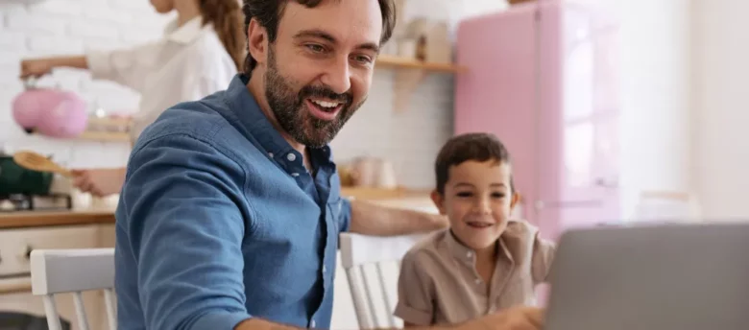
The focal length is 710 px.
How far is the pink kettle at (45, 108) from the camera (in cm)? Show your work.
Opposite edges: (11, 108), (88, 116)
Physical size ≈ 22.5 cm
Size in pixels = √((88 - 11)² + (116 - 108)²) = 77 px
Depth = focal length × physical size / size in pixels = 710 × 22.5 / 77 = 207.5 cm
